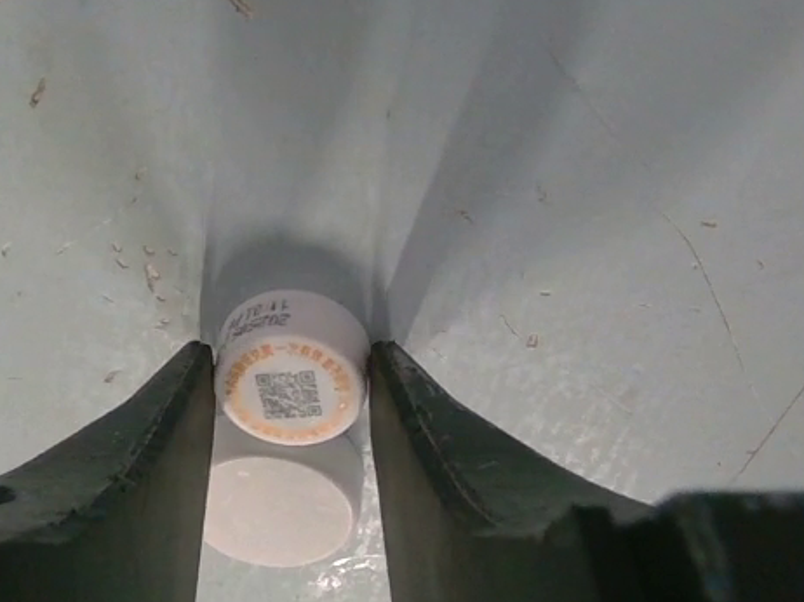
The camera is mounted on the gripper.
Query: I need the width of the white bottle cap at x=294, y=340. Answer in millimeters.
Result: approx. 27 millimeters
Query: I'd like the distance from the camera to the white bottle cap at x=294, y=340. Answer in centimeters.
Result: approx. 13.2 centimeters
